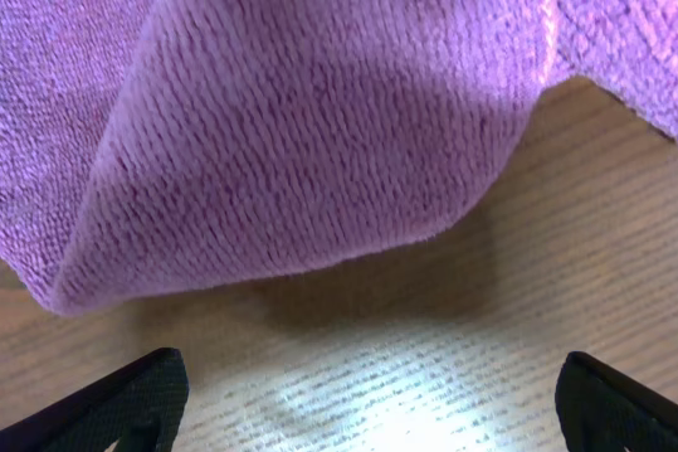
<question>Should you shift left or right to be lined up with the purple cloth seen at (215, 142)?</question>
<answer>Pretty sure it's left.</answer>
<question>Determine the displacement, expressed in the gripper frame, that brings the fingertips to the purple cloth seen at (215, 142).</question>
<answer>Move 28 mm to the left, 53 mm up and 6 mm forward.</answer>
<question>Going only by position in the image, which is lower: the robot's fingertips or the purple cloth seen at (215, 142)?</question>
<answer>The robot's fingertips are lower in the image.</answer>
